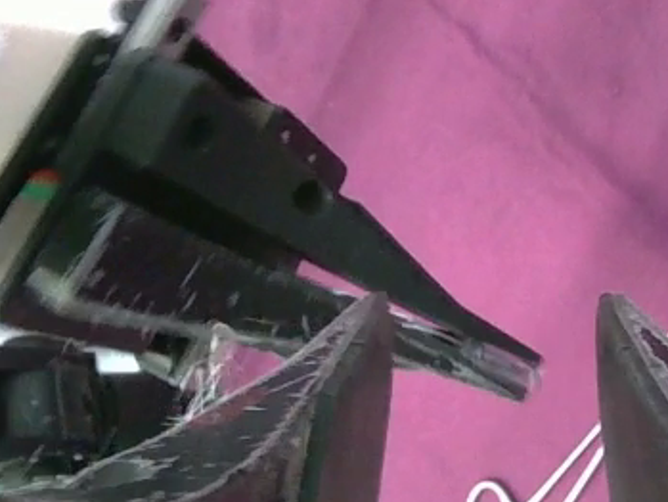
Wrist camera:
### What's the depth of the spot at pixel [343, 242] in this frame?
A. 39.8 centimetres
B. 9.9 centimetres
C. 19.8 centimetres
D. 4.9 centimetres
C. 19.8 centimetres

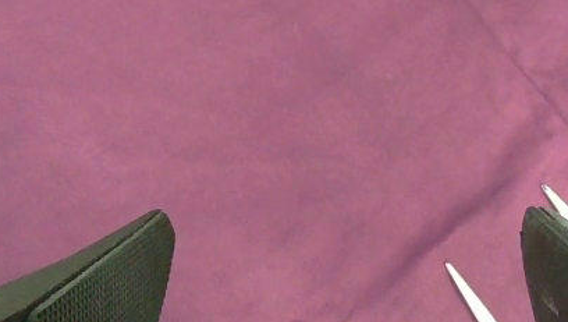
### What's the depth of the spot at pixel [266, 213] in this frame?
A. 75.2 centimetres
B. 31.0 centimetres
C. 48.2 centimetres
B. 31.0 centimetres

